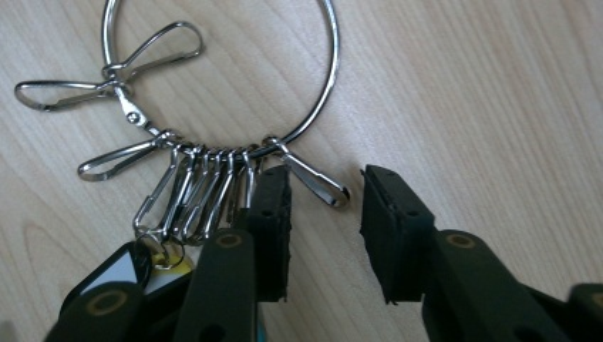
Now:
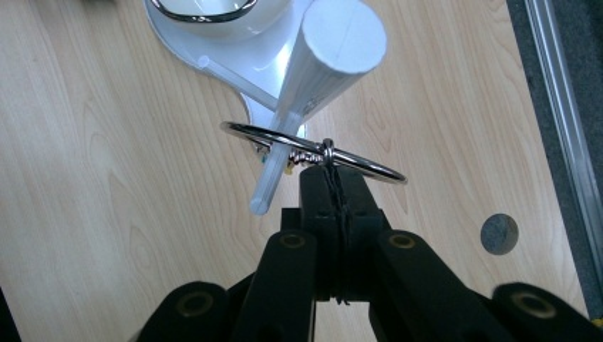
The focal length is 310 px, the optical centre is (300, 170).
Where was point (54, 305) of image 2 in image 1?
out of view
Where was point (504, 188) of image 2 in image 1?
out of view
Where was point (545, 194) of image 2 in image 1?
out of view
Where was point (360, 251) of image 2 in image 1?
on the gripper
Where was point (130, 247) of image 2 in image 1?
out of view
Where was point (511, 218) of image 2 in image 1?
out of view
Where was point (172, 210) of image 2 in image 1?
out of view
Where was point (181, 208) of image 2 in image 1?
out of view
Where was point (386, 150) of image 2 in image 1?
out of view
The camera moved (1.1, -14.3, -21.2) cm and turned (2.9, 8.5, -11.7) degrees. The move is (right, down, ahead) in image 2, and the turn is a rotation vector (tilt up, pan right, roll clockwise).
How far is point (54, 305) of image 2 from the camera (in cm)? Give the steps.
Same point in image 1: out of view, so can't triangulate
Estimated depth ~ 30.0 cm
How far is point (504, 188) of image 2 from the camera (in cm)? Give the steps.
Same point in image 1: out of view, so can't triangulate
Estimated depth ~ 36.0 cm
